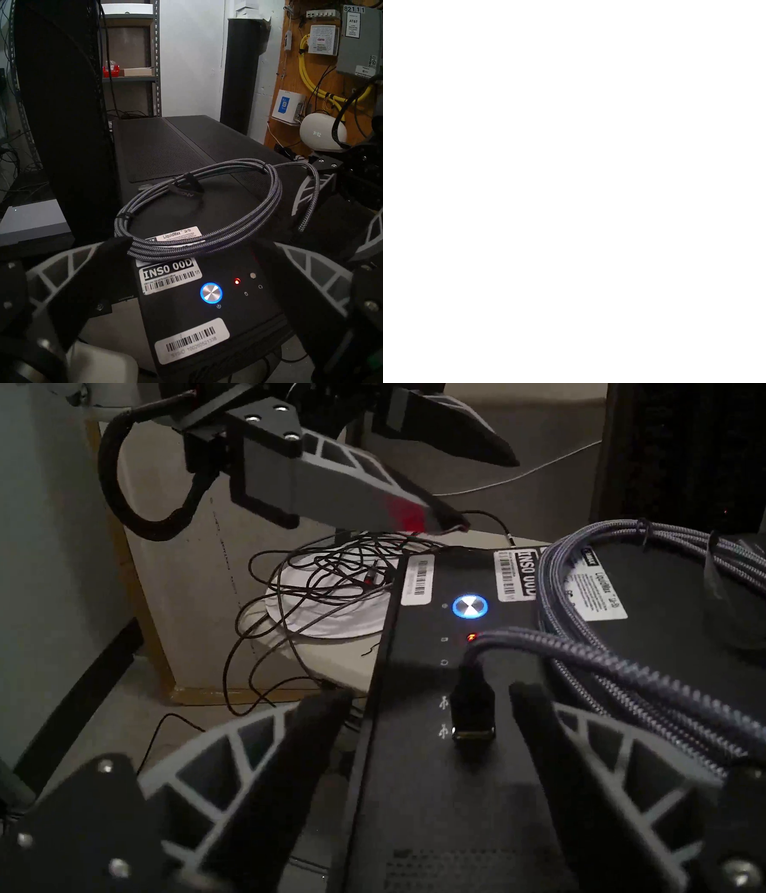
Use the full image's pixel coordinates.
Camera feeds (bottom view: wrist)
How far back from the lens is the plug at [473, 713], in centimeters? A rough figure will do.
Somewhere near 15 cm.
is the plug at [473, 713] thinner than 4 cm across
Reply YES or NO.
YES.
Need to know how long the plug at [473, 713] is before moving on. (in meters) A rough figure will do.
Somewhere around 0.03 m.
